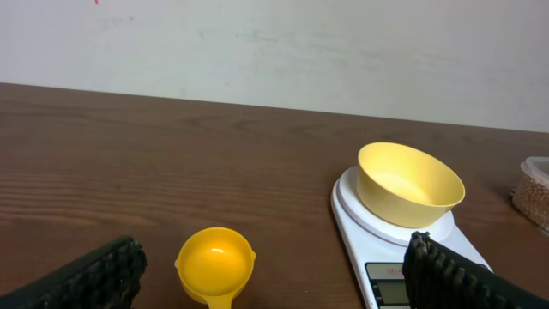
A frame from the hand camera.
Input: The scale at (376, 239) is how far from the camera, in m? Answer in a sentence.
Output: It's roughly 0.297m from the lens.
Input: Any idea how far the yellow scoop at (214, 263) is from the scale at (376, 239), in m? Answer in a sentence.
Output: That's roughly 0.168m.
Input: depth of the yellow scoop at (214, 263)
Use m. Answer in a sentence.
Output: I'd estimate 0.259m.
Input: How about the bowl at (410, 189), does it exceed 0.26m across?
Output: No
